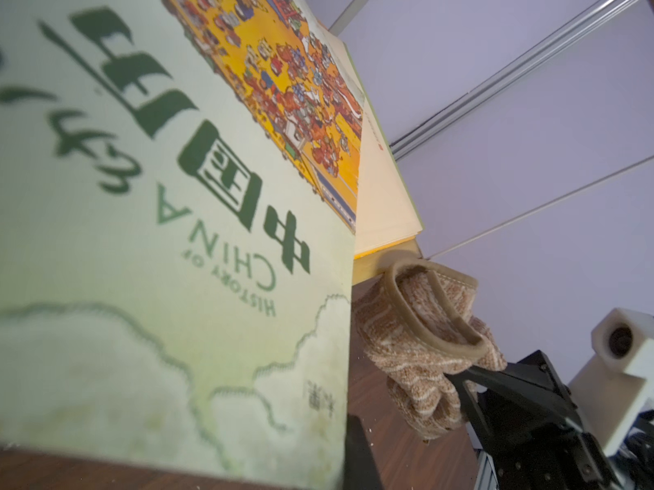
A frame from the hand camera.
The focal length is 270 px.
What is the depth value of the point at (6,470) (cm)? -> 14.0 cm.
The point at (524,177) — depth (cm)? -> 61.4 cm.
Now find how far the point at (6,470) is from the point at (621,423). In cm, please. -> 34.5 cm.
